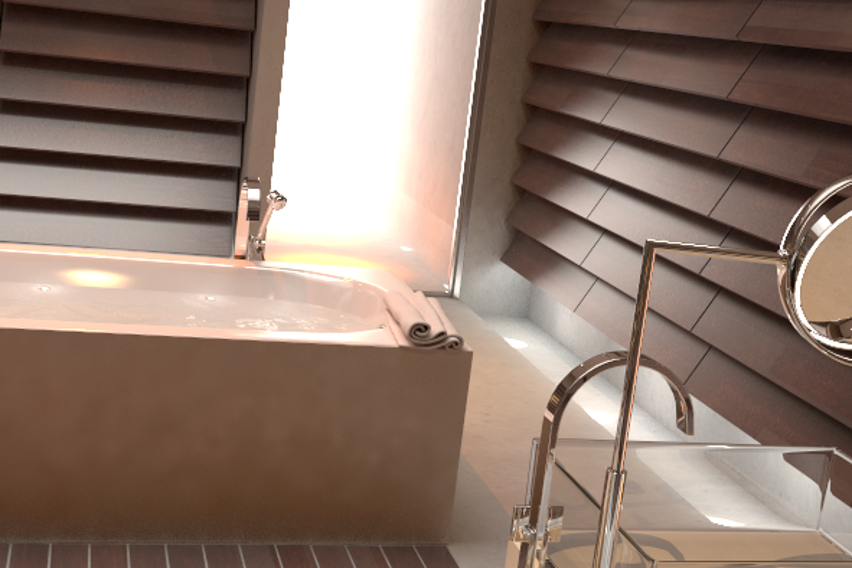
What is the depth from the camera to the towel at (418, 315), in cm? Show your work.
Edge pixels: (386, 292), (461, 346)
Actual size across the view ≈ 23.5 cm
Apparent size = √((461 - 386)² + (346 - 292)²) = 92 px
Focal length ≈ 1280 px
Distance = focal length · actual size / apparent size = 1280 · 23.5 / 92 = 327.0 cm
